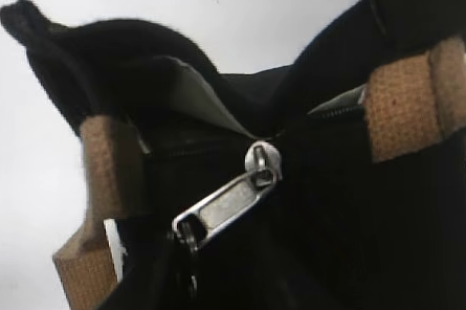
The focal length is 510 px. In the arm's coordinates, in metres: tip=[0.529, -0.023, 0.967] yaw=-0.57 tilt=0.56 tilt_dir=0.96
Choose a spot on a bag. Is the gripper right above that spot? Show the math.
Bag: pixel (305, 293)
Where the gripper would land: (217, 278)
Offset right in the image: about 0.014 m
Offset up in the image: about 0.000 m
Image right, in the arm's axes = (cos(yaw), sin(yaw)) = (cos(-0.57), sin(-0.57)) = (0.842, -0.540)
Image up, in the arm's axes = (-sin(yaw), cos(yaw)) = (0.540, 0.842)
Move = offset right * image right + offset up * image up = 0.014 * (0.842, -0.540) + 0.000 * (0.540, 0.842) = (0.012, -0.008) m
New position = tip + move = (0.529, -0.023) + (0.012, -0.008) = (0.541, -0.031) m
Length of the move = sqrt(0.012^2 + (-0.008)^2) = 0.014 m
Lined up (within 0.02 m)? 0.014 < 0.02, so yes
